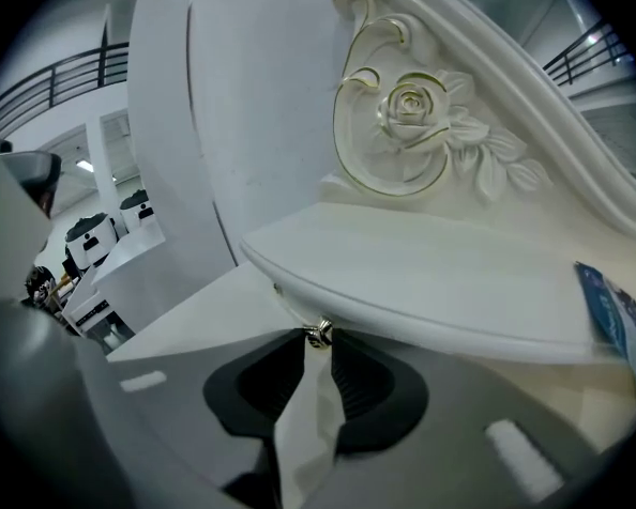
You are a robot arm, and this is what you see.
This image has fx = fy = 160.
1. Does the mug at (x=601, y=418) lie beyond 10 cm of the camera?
not visible
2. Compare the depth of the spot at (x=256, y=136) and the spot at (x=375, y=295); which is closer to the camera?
spot at (x=375, y=295)
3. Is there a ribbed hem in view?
no
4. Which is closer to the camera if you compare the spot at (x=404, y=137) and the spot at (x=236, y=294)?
spot at (x=404, y=137)
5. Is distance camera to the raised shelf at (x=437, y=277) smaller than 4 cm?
no
